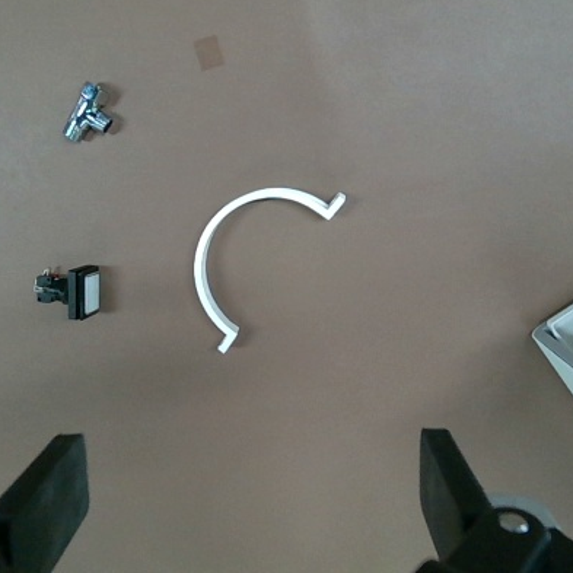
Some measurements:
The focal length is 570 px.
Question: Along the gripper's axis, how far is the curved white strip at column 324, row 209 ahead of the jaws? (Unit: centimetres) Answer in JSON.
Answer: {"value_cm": 39.3}

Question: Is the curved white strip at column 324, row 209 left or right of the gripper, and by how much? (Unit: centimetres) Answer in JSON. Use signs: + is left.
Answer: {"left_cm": -4.1}

